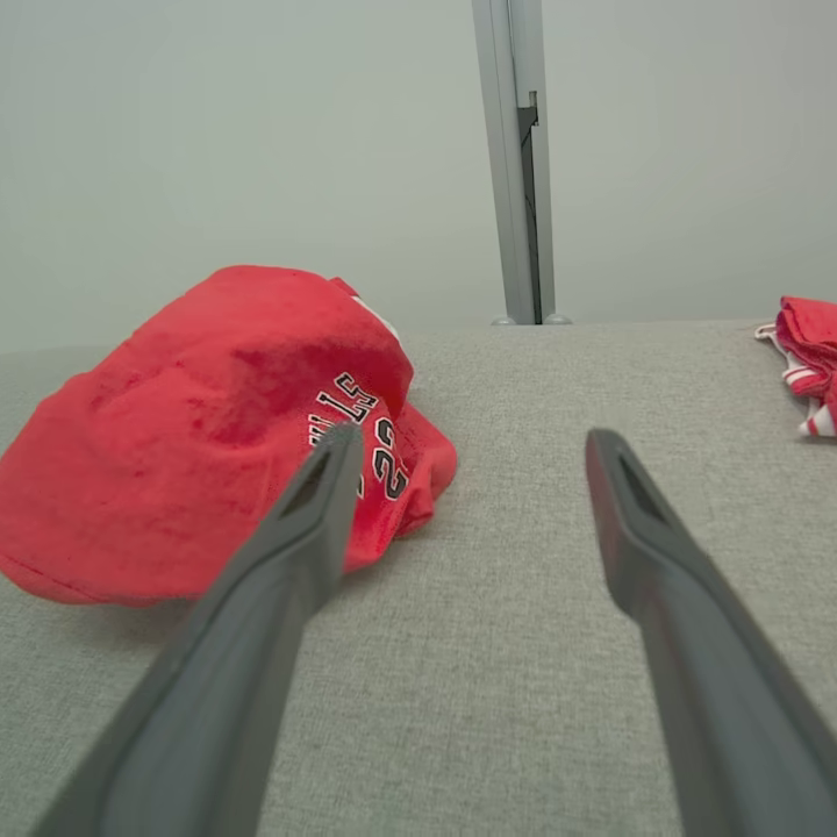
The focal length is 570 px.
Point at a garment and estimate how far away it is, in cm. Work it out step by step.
Location: (155, 455)
Opposite edges: (53, 599), (396, 338)
Span in pixels = sqrt((396 - 53)**2 + (599 - 338)**2) = 431 px
Real span ~ 15.7 cm
Distance from the camera = focal length * real span / span in pixels = 570 * 15.7 / 431 = 20.8 cm
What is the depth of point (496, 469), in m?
0.27
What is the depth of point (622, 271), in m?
0.67
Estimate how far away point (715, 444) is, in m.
0.27
